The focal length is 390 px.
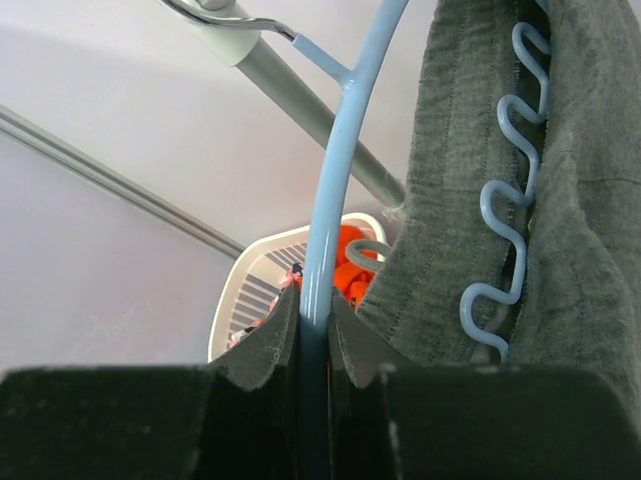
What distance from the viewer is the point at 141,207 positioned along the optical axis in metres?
0.772

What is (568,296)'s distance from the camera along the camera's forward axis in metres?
0.159

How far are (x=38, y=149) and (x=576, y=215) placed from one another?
78.2cm

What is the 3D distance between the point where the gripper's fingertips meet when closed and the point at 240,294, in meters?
0.716

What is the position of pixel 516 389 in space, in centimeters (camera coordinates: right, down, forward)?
(1.7, 1.3, 3.3)

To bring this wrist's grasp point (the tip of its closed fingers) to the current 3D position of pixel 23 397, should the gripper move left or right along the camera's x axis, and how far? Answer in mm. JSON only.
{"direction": "left", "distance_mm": 23}

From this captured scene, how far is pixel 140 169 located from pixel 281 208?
267 mm

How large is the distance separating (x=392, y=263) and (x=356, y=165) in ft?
0.343

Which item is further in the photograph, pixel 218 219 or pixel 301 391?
pixel 218 219

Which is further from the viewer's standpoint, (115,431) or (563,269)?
(563,269)

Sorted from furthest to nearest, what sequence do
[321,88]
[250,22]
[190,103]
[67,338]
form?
[67,338] > [190,103] > [321,88] > [250,22]

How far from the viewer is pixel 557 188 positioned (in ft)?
0.563

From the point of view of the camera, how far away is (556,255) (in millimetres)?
167

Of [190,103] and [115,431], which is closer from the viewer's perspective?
[115,431]

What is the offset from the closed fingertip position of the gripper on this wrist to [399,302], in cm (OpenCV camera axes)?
(3.8, 0.7, 2.8)

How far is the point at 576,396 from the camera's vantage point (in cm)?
3.3

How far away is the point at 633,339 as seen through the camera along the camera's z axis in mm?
139

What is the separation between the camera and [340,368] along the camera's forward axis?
75 millimetres

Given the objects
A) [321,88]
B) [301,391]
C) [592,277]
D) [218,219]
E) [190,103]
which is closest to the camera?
[301,391]

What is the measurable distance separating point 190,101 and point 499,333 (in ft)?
1.666

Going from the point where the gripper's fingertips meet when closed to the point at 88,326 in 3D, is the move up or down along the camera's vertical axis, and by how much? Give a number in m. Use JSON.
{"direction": "down", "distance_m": 0.127}

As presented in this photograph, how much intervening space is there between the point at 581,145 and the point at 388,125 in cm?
35.7

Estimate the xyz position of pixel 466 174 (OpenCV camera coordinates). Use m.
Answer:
(0.072, -0.032, 0.190)

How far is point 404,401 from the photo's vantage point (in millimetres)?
34

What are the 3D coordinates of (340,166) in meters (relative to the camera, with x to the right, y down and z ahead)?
(0.007, -0.023, 0.122)

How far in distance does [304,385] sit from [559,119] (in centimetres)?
17.1

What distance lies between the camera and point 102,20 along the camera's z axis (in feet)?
1.499
